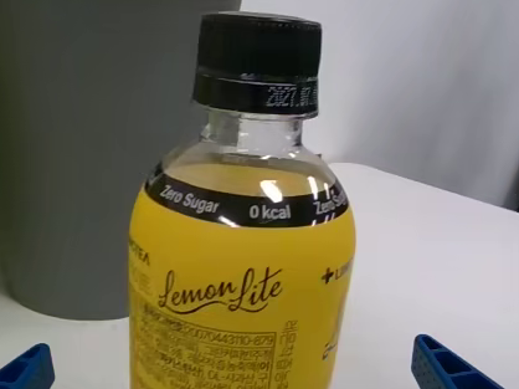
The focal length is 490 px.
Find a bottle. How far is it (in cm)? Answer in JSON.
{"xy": [241, 266], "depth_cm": 11.0}
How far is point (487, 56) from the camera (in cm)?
106.8
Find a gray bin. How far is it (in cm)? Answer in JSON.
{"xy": [65, 95], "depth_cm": 27.9}
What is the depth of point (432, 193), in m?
0.689
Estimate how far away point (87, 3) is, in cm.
25.6
